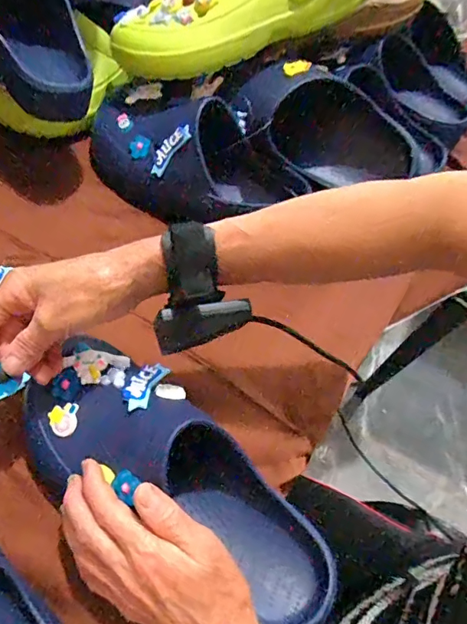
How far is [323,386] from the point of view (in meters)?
0.472

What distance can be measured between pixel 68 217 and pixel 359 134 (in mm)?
344

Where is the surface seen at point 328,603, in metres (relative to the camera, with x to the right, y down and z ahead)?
(0.066, 0.208, 0.327)

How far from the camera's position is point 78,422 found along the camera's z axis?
352mm

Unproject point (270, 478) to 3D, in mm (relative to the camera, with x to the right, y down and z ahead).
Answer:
(32, 151, 416)

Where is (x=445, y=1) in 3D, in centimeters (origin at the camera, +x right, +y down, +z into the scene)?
(33.4, -49.3, 82.7)

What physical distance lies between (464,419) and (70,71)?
1113 mm

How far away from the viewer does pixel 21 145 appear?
0.568 meters

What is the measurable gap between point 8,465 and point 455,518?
39.91 inches

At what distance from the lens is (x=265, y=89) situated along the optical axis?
21.14 inches

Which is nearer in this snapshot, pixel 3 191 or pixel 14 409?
pixel 14 409

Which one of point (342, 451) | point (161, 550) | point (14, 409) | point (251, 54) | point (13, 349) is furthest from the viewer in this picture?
point (342, 451)

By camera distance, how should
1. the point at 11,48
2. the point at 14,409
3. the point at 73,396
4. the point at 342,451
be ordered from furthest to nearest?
1. the point at 342,451
2. the point at 11,48
3. the point at 14,409
4. the point at 73,396

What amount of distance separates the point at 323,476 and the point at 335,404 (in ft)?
1.610

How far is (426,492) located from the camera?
3.556ft

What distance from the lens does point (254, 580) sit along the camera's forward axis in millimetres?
344

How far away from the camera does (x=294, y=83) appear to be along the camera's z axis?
527 millimetres

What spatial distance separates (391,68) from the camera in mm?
661

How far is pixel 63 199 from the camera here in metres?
0.553

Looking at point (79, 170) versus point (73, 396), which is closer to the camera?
point (73, 396)

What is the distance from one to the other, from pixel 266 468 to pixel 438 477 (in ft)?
2.770

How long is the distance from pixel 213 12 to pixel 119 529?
0.504 m
